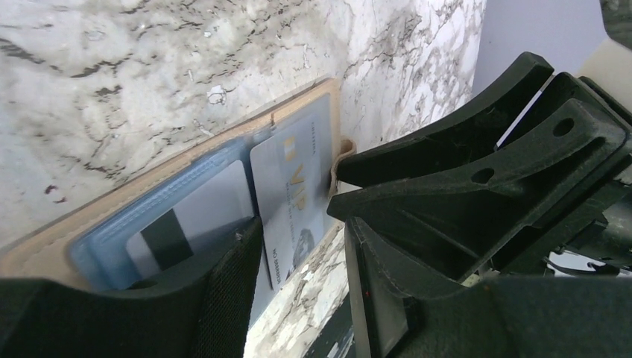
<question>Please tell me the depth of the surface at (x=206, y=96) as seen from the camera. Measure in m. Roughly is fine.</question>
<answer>0.12 m from the camera.</answer>
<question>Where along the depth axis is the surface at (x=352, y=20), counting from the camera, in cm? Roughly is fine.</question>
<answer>Looks like 19 cm.</answer>
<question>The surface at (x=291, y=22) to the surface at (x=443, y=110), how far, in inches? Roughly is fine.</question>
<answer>I get 13 in.</answer>
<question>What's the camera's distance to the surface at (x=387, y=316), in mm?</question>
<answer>I'd say 63 mm.</answer>
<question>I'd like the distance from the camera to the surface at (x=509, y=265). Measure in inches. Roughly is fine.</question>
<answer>Its depth is about 6 in.</answer>
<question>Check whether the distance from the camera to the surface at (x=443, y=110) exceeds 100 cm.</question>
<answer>no</answer>
